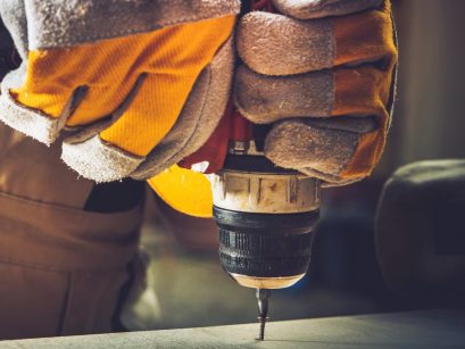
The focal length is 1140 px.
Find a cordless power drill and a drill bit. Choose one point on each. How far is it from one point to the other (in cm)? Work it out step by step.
Cordless power drill: at (230, 152), depth ≈ 55.9 cm
Drill bit: at (263, 310), depth ≈ 59.5 cm
Offset across the image ≈ 8.7 cm
Depth offset = 59.5 - 55.9 = 3.6 cm
Total distance = √(offset across the image² + depth offset²) = √(8.7² + 3.6²) = 9.4 cm
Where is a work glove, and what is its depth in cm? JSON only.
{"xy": [314, 47], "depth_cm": 52.4}
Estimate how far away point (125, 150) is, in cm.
52.9
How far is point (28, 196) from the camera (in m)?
0.653
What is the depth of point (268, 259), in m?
0.557
